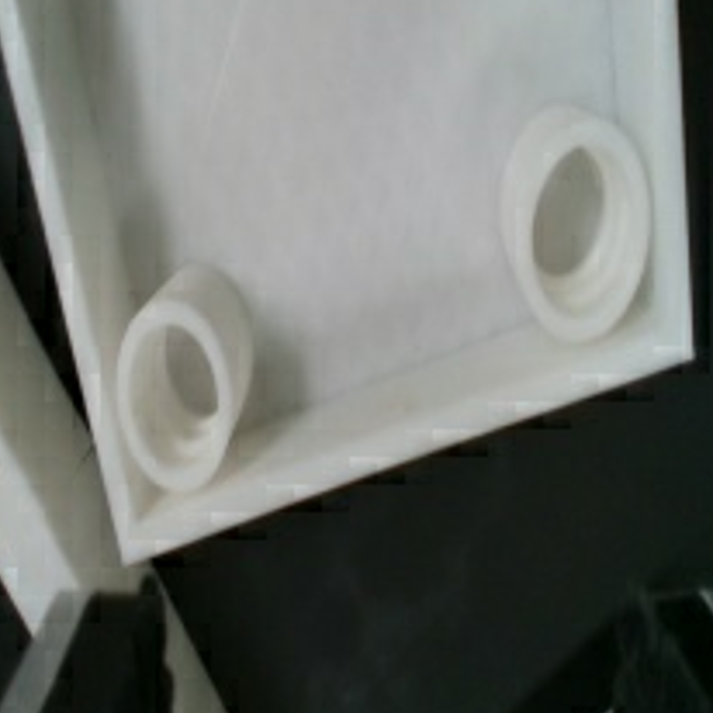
viewer distance to the panel seen at (344,167) (cm) = 16.5
the point at (583,136) depth from viewpoint (cm) = 13.5
point-to-point distance the point at (102,50)–the point at (503,313) (cm) = 13.0
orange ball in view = No
